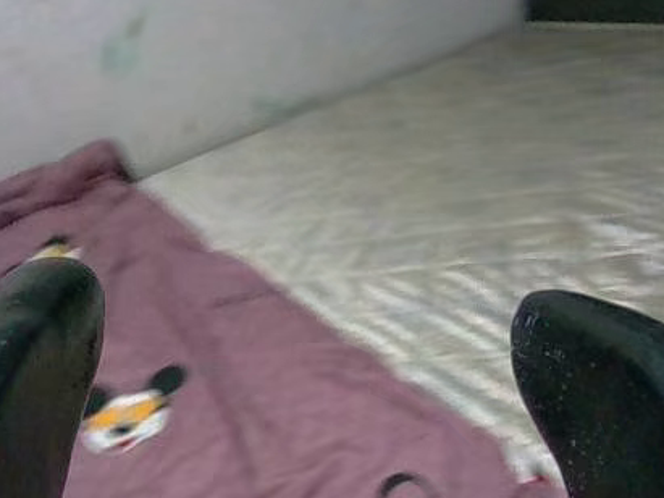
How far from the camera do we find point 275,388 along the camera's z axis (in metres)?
0.662

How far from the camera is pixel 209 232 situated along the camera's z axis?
109.9 centimetres

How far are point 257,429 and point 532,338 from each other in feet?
1.818

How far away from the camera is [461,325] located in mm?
760

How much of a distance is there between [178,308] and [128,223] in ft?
1.019

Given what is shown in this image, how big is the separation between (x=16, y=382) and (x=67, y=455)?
2.5cm

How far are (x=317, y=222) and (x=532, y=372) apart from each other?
3.125ft

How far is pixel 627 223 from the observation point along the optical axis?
35.03 inches

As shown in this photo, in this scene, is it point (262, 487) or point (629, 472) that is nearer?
point (629, 472)

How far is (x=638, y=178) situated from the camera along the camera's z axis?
0.989 metres

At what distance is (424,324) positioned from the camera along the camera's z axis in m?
0.770

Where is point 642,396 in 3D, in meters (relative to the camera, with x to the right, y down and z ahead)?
(0.034, 0.016, 0.074)

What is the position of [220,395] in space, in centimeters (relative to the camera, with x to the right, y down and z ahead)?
(-11.7, 15.3, 67.6)

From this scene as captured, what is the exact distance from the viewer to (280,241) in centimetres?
101.1

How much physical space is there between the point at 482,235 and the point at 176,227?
465 mm

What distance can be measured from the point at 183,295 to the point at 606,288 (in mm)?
512

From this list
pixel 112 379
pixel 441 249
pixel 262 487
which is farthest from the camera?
pixel 441 249

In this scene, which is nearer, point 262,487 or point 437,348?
point 262,487

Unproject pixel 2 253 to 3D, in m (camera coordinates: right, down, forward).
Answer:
(-0.549, 0.007, 1.048)

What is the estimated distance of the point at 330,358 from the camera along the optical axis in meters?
0.684

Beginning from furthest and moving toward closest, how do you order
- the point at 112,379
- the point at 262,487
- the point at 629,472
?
the point at 112,379 > the point at 262,487 > the point at 629,472

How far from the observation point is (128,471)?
59.5 centimetres

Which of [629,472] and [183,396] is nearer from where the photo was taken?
[629,472]
